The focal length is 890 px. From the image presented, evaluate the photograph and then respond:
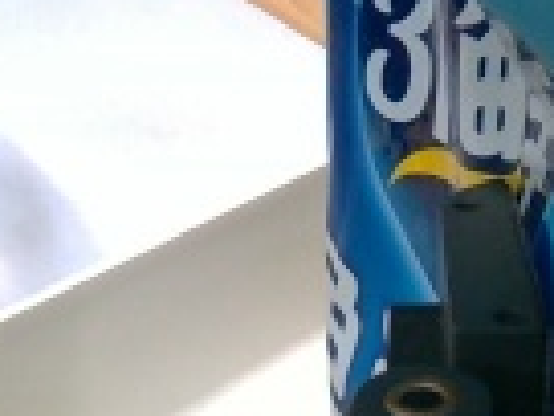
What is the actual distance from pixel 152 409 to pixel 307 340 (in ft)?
0.21

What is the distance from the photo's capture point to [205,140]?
49.0cm

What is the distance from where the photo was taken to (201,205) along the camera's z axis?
44.9cm

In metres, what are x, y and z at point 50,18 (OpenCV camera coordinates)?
(-0.146, -0.126, 0.623)

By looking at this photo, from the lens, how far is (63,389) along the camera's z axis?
314 mm

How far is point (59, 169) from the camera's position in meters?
0.49

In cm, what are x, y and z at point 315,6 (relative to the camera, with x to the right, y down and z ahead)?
(2.9, -14.1, 62.3)

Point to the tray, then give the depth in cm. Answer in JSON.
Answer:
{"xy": [87, 377], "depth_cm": 31.7}

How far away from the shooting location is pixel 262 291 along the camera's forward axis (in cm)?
34.2

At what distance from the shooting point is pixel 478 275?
0.296 feet

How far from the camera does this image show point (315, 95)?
50.8cm

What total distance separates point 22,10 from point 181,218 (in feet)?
0.87

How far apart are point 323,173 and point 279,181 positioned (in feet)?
0.06

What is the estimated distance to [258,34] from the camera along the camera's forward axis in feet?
1.87
